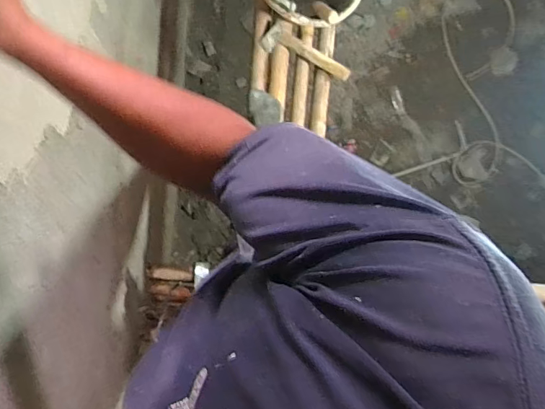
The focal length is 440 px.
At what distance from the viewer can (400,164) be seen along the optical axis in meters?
2.631

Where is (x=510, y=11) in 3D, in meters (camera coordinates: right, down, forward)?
(1.255, -1.021, 2.365)

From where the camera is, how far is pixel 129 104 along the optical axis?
0.379m

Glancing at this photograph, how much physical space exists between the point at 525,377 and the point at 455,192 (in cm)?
271.6

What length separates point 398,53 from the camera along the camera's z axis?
2.534 meters

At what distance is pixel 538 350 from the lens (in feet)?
0.671

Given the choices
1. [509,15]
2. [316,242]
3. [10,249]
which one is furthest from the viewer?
[509,15]

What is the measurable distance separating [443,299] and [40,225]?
24.02 inches

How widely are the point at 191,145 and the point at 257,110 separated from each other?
862 mm

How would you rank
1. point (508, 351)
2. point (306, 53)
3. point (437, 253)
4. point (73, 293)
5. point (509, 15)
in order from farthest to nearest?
point (509, 15) → point (306, 53) → point (73, 293) → point (437, 253) → point (508, 351)

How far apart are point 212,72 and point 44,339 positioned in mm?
2096

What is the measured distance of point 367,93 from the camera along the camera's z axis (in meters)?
2.577

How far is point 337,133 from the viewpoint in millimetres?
2560

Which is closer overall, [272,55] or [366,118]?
[272,55]

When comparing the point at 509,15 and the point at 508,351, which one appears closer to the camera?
the point at 508,351

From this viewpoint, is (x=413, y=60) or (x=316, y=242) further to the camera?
(x=413, y=60)

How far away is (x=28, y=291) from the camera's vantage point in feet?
2.057

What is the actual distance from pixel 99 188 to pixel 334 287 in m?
0.801

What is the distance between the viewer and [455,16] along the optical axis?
2.464m

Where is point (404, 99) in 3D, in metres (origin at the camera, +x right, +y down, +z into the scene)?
(0.762, -0.606, 2.574)

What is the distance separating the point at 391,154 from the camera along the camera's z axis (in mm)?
2628

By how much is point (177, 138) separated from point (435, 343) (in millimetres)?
267

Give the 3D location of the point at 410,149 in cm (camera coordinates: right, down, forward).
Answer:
(80.0, -32.1, 260.3)
